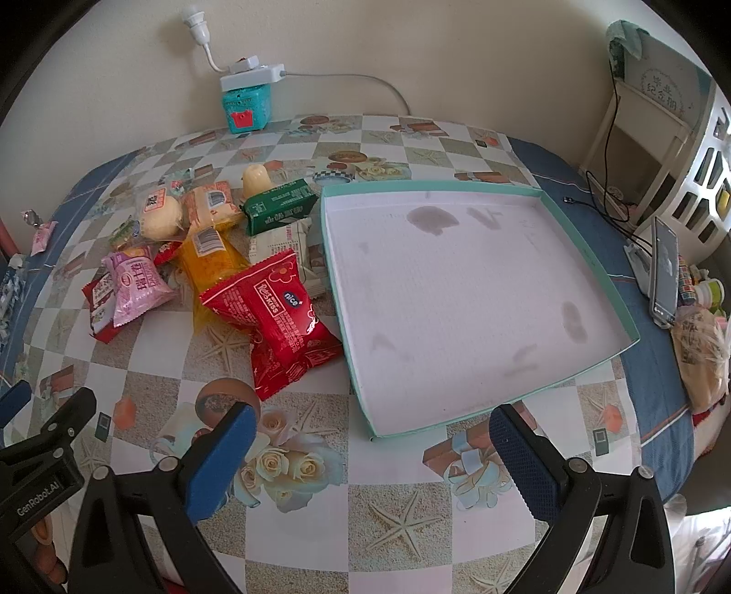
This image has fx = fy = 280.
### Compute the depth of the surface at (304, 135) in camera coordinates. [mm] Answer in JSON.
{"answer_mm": 378}

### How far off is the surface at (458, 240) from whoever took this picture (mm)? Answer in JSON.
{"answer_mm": 266}

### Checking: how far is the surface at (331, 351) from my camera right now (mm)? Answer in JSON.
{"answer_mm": 194}

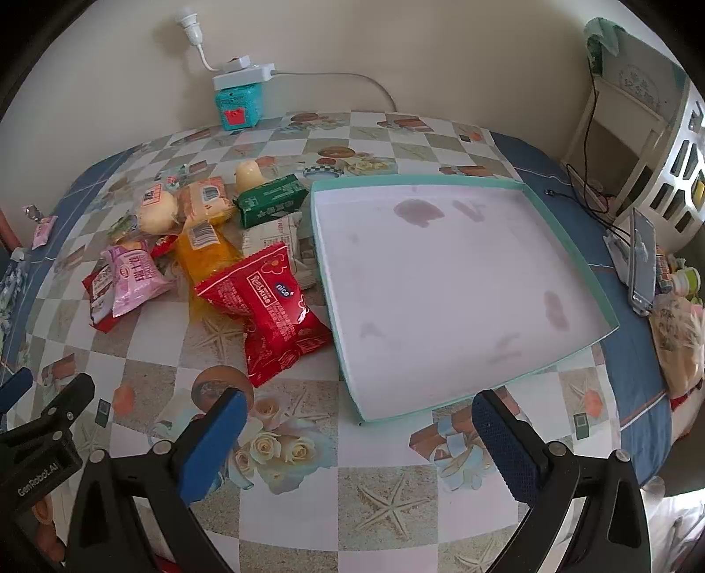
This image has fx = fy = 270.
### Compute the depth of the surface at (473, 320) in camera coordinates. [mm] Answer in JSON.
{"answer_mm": 216}

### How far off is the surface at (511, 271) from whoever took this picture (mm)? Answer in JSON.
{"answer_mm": 246}

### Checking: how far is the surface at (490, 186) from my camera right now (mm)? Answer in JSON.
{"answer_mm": 296}

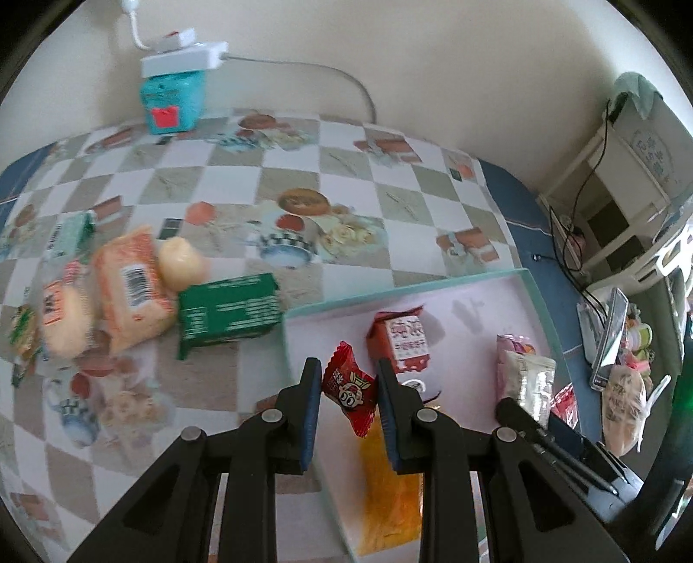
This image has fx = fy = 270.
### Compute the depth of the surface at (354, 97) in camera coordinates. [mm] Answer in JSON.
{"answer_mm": 322}

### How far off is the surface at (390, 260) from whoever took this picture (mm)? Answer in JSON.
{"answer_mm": 251}

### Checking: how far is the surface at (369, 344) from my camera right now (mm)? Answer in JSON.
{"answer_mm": 200}

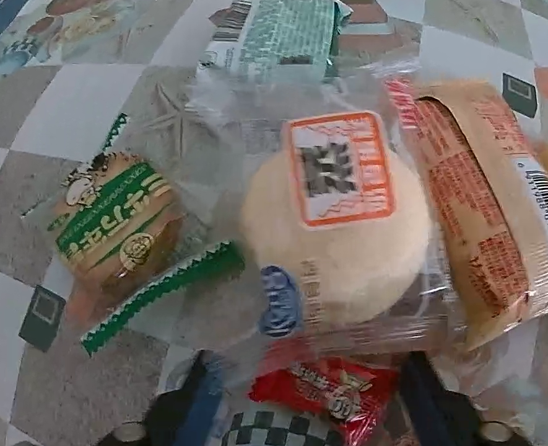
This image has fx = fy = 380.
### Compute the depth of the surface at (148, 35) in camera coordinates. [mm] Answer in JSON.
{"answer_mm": 163}

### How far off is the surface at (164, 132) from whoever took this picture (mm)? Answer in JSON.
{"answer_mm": 137}

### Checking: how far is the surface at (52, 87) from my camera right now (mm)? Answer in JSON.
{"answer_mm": 159}

